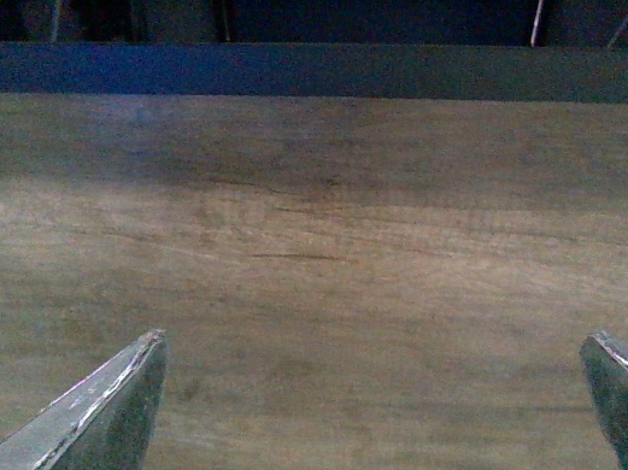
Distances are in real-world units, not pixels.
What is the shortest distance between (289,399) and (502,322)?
198 millimetres

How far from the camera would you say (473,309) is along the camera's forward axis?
367 millimetres

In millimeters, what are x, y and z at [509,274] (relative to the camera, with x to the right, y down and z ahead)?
(145, 29, 349)

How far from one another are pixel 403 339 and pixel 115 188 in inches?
9.82

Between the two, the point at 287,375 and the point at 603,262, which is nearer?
the point at 603,262

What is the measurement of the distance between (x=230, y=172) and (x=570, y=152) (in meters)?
0.228

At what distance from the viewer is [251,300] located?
15.20 inches

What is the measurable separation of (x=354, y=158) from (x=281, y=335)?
0.164 meters

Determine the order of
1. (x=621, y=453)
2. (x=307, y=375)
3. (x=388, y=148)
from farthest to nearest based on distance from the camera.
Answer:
(x=307, y=375)
(x=388, y=148)
(x=621, y=453)

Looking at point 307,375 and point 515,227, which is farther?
point 307,375

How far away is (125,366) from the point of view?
0.085 metres

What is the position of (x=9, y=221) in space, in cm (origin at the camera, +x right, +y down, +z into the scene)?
(-23.3, -1.1, 37.3)

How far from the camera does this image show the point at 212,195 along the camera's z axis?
34.8cm

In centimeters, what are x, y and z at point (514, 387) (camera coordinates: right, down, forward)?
(16.9, 12.9, 39.5)

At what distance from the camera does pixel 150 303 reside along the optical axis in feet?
1.299

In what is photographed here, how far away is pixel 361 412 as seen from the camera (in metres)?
0.431

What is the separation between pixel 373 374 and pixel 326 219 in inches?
5.88

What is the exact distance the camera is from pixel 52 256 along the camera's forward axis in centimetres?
38.4

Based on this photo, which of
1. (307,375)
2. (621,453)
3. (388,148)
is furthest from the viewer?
(307,375)

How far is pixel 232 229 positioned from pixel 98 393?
28.3 cm

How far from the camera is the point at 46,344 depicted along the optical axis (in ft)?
1.389

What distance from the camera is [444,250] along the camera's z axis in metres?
0.347
